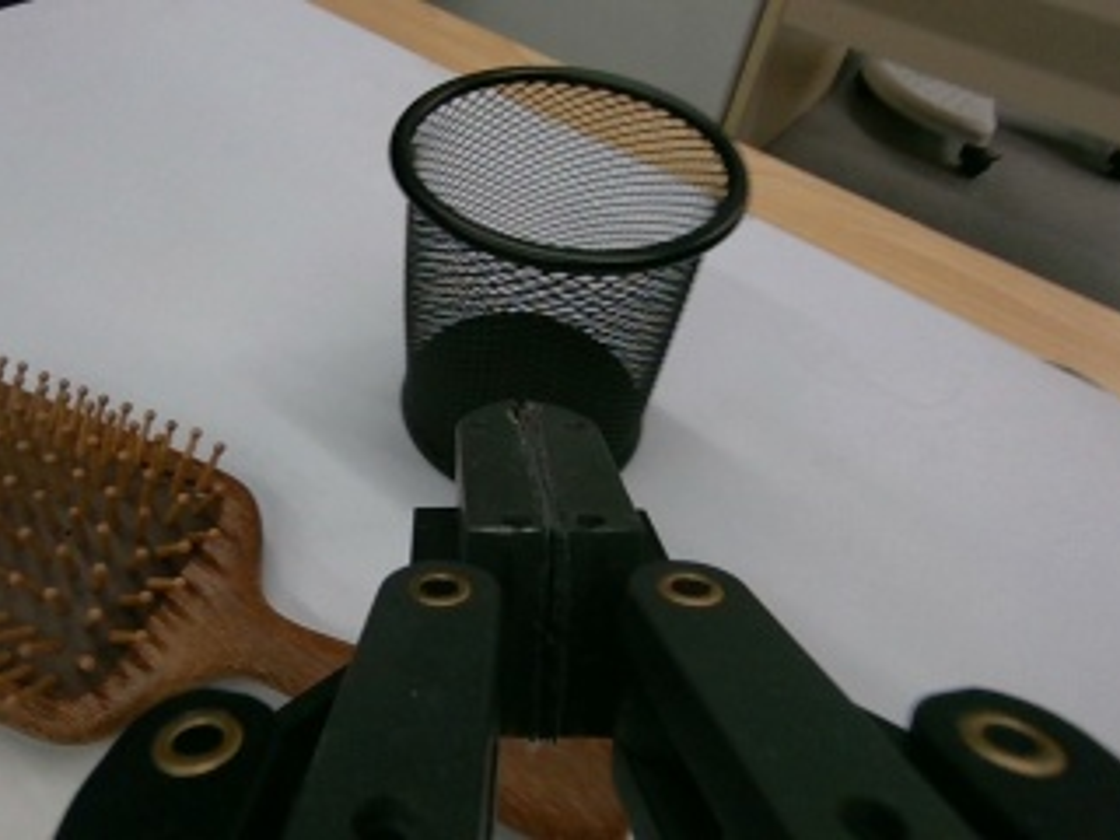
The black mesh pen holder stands 9.8 cm high.
